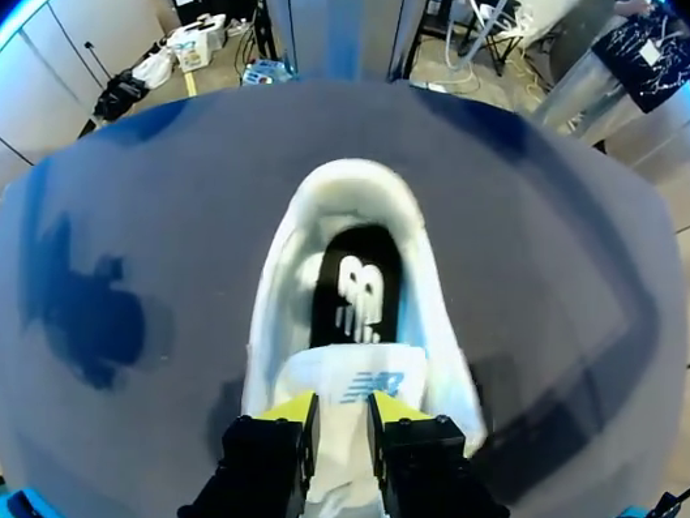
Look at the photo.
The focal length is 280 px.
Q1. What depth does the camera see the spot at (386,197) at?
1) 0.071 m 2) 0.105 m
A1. 2

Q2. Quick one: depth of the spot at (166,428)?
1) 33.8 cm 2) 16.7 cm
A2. 2

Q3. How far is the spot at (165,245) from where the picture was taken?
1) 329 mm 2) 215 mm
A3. 2

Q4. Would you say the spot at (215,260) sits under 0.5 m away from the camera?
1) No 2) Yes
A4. 2

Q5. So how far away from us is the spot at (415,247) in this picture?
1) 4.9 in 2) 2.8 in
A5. 1

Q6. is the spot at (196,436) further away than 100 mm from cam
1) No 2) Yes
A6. 2

